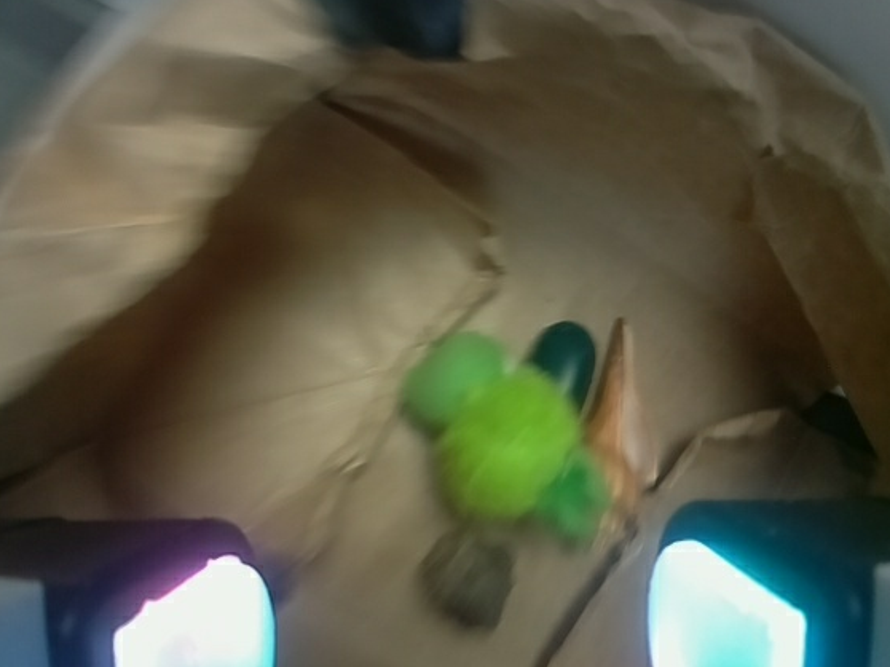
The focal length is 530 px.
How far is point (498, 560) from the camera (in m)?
0.179
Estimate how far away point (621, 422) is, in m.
0.187
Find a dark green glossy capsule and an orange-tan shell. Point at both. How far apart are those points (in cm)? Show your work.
Dark green glossy capsule: pixel (565, 356), depth ~ 18.2 cm
Orange-tan shell: pixel (618, 409), depth ~ 18.8 cm
Offset across the image ~ 2.8 cm
Depth offset = 18.8 - 18.2 = 0.6 cm
Total distance = sqrt(offset across the image**2 + depth offset**2) = sqrt(2.8**2 + 0.6**2) = 2.9 cm
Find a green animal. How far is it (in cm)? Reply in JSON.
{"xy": [504, 433], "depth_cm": 14.6}
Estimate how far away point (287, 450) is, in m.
0.178
